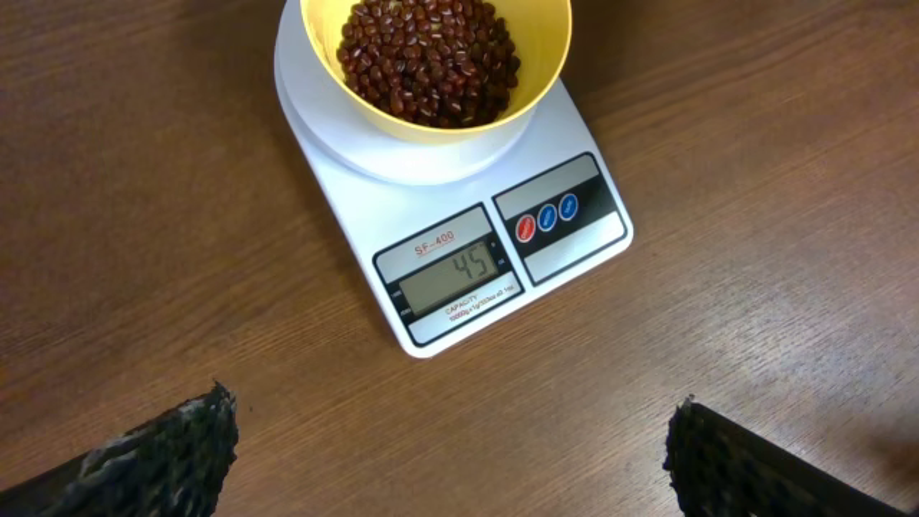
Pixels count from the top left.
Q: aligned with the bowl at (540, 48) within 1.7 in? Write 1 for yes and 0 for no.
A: 0
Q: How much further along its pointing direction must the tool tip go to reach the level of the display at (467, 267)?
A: Around 6.2 in forward.
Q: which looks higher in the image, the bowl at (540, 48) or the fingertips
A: The bowl at (540, 48) is higher in the image.
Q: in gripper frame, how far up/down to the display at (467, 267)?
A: Shift 1.7 in down.
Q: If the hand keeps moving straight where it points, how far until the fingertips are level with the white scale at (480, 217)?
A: Close to 6.7 in.
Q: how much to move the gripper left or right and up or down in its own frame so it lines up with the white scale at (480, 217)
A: Go 0.5 in right and 0.8 in down.
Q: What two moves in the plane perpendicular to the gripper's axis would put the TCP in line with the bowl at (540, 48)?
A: Move the gripper 1.6 in right and 2.5 in up.
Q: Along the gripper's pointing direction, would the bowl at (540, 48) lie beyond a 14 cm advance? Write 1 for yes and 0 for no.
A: 1
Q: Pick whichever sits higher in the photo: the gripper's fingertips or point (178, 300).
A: Point (178, 300) is higher in the photo.
